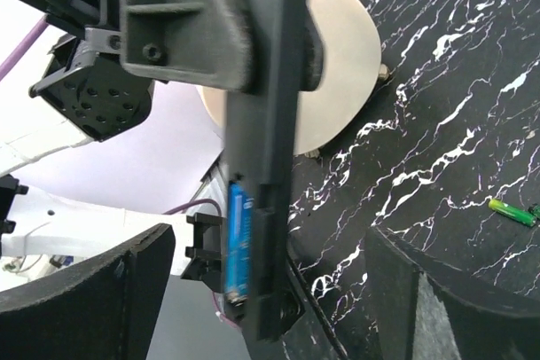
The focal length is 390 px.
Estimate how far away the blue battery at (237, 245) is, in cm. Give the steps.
Actual size ≈ 4.0 cm
Edges: (235, 302), (241, 188)
Size in the image = √((241 - 235)² + (302 - 188)²) = 114 px
Distance = focal length · actual size / size in the image = 390 · 4.0 / 114 = 13.7 cm
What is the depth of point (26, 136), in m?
0.290
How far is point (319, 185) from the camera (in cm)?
57.2
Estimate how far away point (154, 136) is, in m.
0.737
